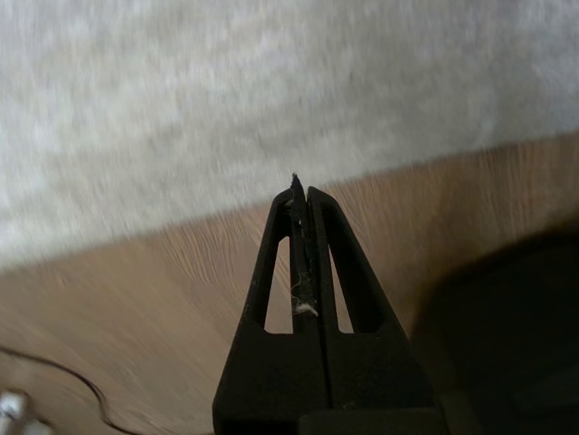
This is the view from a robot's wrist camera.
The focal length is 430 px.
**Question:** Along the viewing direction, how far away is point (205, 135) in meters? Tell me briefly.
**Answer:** Its depth is about 0.399 m.

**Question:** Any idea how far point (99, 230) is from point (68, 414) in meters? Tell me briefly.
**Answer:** I'd say 0.650 m.

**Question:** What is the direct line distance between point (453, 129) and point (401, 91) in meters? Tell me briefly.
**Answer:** Looks like 0.067 m.

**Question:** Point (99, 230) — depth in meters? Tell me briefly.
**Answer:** Roughly 0.491 m.

